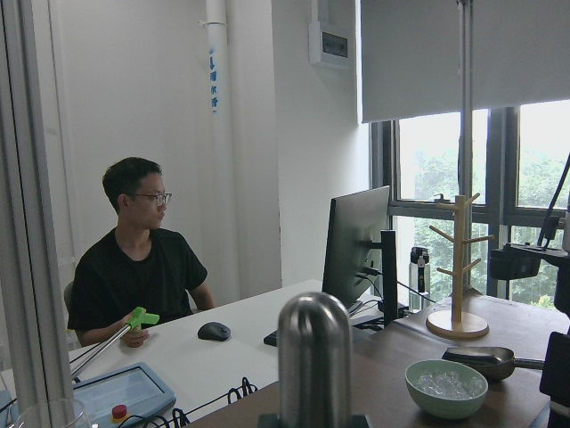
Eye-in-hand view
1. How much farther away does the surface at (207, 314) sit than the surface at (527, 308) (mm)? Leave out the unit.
305
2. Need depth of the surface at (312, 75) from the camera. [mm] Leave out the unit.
2556
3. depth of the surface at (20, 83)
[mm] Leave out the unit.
511
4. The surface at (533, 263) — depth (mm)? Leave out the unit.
454
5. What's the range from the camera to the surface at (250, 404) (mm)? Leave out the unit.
749
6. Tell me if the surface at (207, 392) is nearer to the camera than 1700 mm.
Yes
